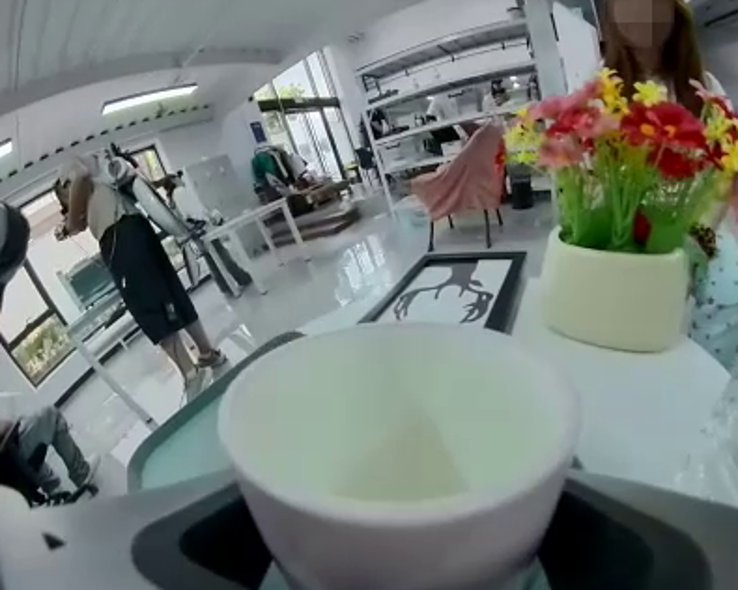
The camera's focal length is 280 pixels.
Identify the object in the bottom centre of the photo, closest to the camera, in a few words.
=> An empty white cup or bowl
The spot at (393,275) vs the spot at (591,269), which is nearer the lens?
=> The spot at (591,269)
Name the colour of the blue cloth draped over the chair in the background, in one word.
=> Pink
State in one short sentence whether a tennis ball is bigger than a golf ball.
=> Yes, a tennis ball is bigger than a golf ball.
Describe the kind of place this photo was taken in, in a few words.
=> A bright indoor workspace
